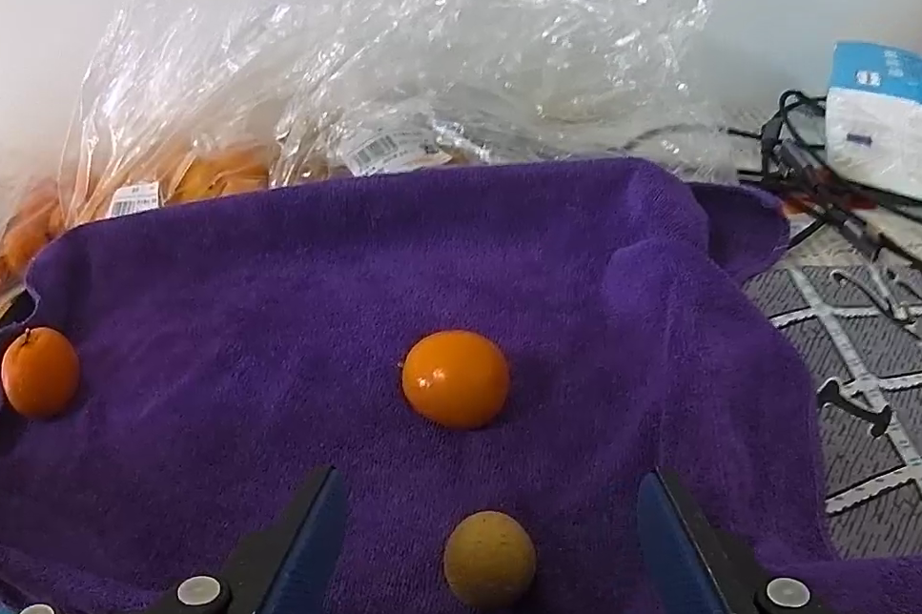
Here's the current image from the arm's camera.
[INFO] the yellowish fruit width estimate: 23 millimeters.
[INFO] the yellowish fruit camera depth: 133 millimeters.
[INFO] greater camera distance (the smaller orange, the tissue pack): The tissue pack.
